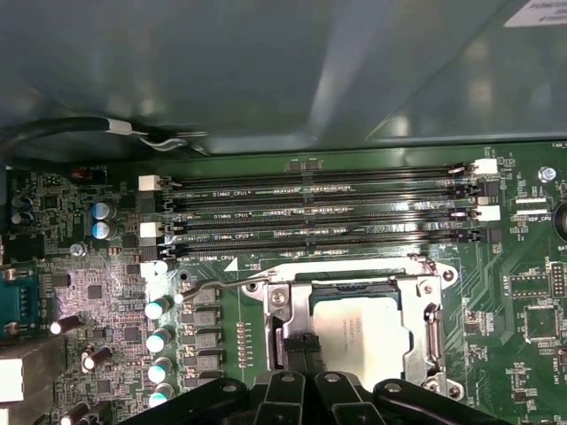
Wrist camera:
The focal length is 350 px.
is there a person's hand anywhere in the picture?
no, no hand in view
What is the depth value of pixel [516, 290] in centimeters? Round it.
17
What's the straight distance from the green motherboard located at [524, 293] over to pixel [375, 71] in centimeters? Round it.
14
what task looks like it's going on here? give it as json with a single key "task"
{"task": "working on a computer motherboard with a gripper near the cpu socket"}
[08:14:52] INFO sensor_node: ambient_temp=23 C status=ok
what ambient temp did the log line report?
23 C
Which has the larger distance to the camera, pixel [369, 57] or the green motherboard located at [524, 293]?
green motherboard located at [524, 293]
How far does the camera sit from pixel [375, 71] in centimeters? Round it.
9
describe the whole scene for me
a green circuit board sits inside a grey metal case, with a row of long dark memory slots across the upper part and a silver processor in a metal frame below them. small capacitors and connectors fill the left side, and a loose cable lies at the upper left. a black gripper reaches in from the bottom edge.
